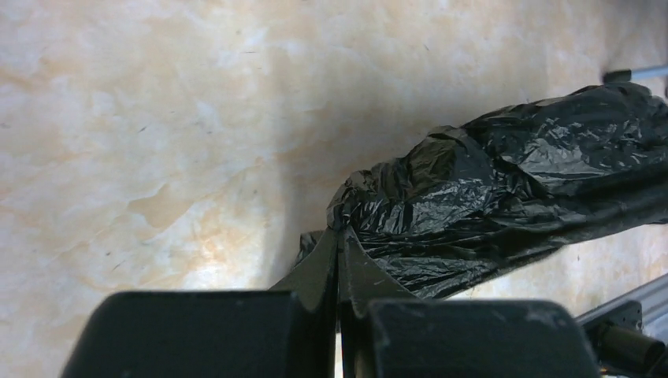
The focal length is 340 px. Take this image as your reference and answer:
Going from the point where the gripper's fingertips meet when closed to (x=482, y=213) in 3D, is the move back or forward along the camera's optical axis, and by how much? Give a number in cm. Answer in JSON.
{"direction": "forward", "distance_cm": 3.4}

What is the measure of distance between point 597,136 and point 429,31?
0.20 m

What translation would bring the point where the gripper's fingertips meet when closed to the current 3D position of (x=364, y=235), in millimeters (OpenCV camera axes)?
(12, 3, 16)

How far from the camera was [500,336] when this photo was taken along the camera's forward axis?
0.101ft

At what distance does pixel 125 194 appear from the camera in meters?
0.24

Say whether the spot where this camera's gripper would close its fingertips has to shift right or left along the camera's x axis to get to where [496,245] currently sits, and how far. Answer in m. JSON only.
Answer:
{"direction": "right", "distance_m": 0.083}

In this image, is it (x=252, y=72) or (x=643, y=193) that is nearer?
(x=643, y=193)

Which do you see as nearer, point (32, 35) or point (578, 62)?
point (32, 35)

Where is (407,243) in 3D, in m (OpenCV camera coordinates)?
(0.034, 0.027, 0.169)

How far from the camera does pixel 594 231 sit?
0.18 m

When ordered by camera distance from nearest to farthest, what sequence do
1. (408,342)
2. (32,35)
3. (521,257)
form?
1. (408,342)
2. (521,257)
3. (32,35)

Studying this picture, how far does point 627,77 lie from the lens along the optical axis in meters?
0.44

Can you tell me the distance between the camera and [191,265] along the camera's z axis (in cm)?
25.9

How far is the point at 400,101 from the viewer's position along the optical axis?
327mm

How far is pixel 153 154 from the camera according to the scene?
24.3cm

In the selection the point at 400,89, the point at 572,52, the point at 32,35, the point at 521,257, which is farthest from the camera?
the point at 572,52

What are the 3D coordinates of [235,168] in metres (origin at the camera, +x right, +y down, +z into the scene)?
(-0.082, -0.016, 0.268)

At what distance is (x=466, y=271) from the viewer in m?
0.17

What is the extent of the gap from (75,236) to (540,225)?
29.0 cm

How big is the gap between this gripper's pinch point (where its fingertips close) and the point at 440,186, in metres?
0.06

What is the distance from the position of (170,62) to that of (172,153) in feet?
0.21

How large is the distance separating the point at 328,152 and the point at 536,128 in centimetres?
16.6

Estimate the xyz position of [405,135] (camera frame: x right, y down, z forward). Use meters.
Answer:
(0.064, -0.052, 0.332)

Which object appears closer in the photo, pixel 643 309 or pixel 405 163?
pixel 405 163

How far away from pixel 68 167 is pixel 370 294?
0.788 ft

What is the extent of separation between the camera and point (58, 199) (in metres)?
0.22

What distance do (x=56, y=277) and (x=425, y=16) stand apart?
0.37 metres
